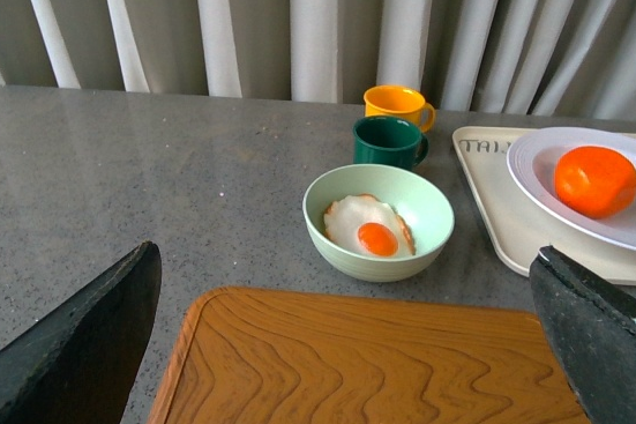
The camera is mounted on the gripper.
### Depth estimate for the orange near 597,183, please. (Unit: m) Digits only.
0.446

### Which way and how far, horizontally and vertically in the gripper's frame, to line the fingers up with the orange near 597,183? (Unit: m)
right 0.281; down 0.172

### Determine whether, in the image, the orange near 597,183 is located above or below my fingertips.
above

